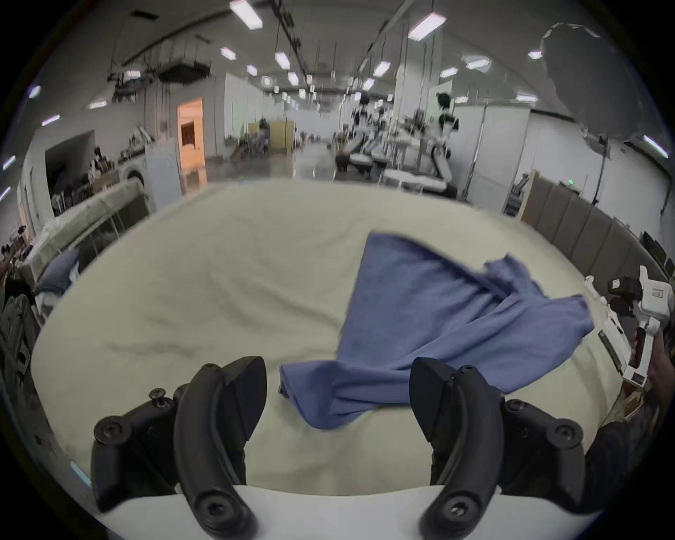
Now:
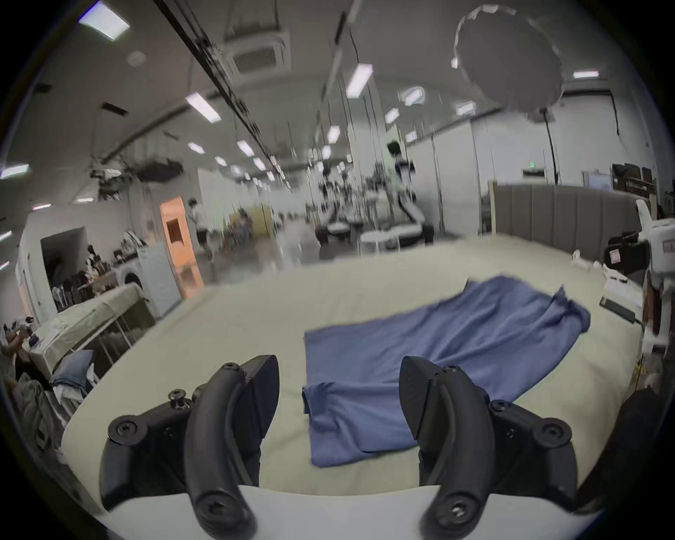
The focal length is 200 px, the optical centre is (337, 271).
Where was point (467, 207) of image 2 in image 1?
[496, 186]
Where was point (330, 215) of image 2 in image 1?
[355, 145]
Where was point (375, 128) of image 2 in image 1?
[428, 77]
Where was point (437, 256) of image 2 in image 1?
[460, 214]
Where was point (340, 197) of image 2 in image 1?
[371, 131]
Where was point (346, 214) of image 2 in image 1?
[371, 149]
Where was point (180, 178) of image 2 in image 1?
[204, 81]
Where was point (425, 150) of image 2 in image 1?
[473, 116]
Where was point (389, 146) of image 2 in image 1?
[440, 96]
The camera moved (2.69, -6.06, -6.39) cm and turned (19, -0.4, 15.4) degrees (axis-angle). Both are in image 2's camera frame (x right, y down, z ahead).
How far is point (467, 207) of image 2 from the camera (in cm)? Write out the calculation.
Same point in image 1: (496, 186)
Lens distortion: too large to triangulate
Depth by eye ≈ 257.7 cm
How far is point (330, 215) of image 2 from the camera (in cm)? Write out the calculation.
Same point in image 1: (355, 145)
Lens distortion: too large to triangulate
Depth by eye ≈ 399.0 cm
